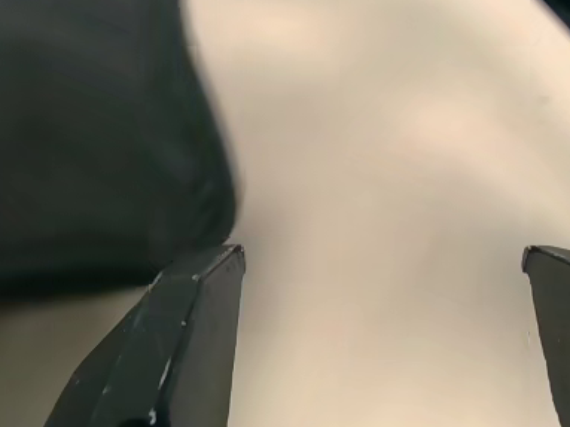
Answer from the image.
sensor-to-pixel <158, 246> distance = 0.152 m
camera-to-pixel <177, 275> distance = 0.081 m
depth reading for pixel <212, 210> = 0.168 m
point-to-point distance pixel <228, 197>–pixel <557, 374> = 0.108 m
more remote of pixel <557, 374> and pixel <162, 119> = pixel <162, 119>
